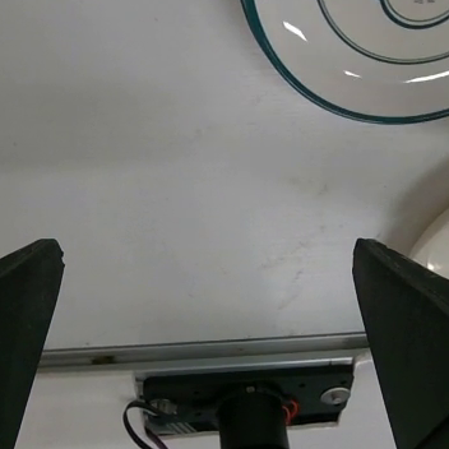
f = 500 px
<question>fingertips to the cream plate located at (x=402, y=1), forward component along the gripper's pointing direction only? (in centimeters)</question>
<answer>15.7 centimeters in the pointing direction.</answer>
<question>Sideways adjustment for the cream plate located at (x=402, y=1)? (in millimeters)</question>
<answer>99 millimeters to the right, more or less.</answer>
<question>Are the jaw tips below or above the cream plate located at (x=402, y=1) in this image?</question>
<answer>The jaw tips appear below the cream plate located at (x=402, y=1) in the image.</answer>
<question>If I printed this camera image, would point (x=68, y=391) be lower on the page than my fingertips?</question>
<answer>Yes.</answer>
